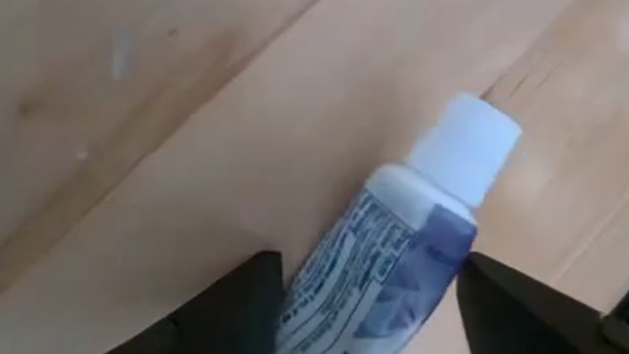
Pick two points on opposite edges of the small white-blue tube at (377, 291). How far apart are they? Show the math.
Actual size ≈ 2.4 cm
Edges: (318, 244), (422, 327)
Size in the image = √((422 - 318)² + (327 - 244)²) = 133 px
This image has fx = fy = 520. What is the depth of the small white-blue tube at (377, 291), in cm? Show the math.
Distance = focal length × actual size / size in the image = 520 × 2.4 / 133 = 9.4 cm
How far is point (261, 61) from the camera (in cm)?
8.2
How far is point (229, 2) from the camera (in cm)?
7.6
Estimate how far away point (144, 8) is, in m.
0.071
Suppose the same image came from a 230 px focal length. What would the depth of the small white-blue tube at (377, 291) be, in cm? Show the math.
Distance = focal length × actual size / size in the image = 230 × 2.4 / 133 = 4.2 cm
